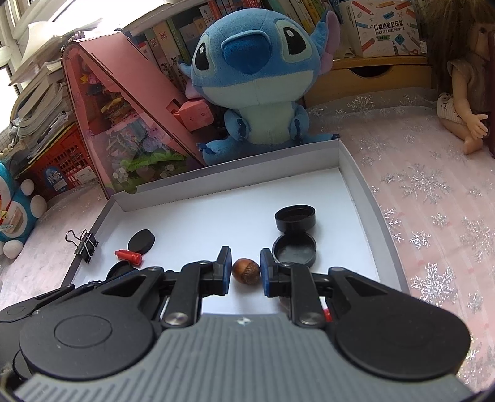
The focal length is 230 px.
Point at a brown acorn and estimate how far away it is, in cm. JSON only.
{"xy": [246, 271], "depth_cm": 16.2}
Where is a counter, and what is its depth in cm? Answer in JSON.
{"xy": [418, 185], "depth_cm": 18.1}
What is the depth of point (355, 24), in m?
0.24
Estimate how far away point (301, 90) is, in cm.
22.8
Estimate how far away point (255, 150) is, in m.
0.26
